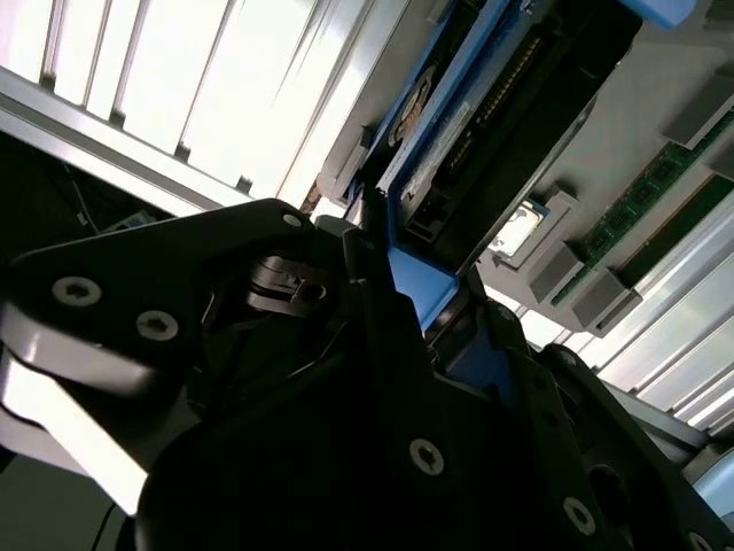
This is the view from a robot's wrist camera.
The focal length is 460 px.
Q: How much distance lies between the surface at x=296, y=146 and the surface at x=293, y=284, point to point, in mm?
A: Around 173 millimetres, point to point.
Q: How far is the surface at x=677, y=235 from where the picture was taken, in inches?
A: Depth: 10.1 inches.
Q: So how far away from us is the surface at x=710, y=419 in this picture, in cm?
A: Depth: 35.0 centimetres.
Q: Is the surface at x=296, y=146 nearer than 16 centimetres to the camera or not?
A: No.
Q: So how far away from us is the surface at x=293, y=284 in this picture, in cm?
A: About 10.7 centimetres.
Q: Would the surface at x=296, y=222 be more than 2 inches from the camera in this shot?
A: Yes.
